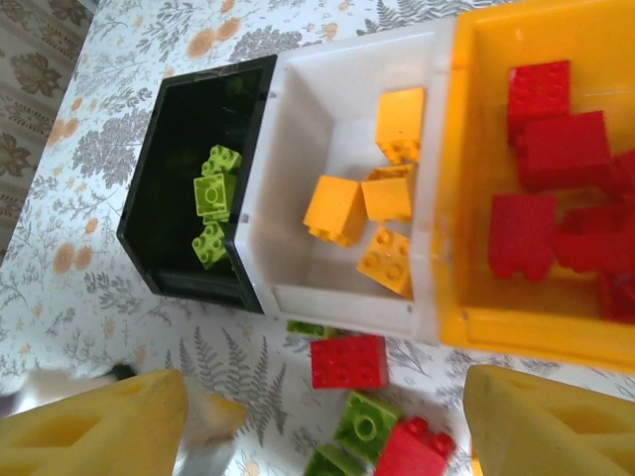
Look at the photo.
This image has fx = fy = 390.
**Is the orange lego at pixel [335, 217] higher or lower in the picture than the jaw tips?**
higher

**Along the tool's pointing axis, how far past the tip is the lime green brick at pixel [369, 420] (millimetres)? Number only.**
97

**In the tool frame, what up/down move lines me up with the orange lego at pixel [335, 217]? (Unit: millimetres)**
down: 28

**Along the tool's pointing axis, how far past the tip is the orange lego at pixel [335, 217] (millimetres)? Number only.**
177

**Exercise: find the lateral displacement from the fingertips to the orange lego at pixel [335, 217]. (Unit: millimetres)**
right: 11

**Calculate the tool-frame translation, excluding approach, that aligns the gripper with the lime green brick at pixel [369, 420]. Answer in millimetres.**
right: 30; down: 130

